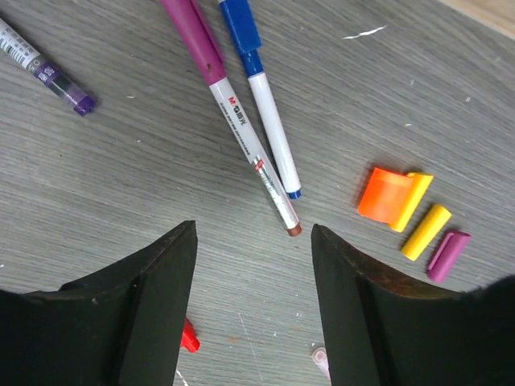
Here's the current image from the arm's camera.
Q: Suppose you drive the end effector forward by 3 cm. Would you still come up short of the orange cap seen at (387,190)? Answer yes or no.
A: Yes.
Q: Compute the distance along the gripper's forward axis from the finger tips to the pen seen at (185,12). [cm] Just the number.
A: 7.0
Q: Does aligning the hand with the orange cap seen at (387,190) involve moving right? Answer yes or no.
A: Yes.
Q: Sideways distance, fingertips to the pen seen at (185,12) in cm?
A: left by 3.1
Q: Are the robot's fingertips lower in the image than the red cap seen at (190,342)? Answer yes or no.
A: No.
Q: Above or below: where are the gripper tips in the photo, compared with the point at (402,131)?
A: Below.
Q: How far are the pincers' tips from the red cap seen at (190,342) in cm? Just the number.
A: 10.3
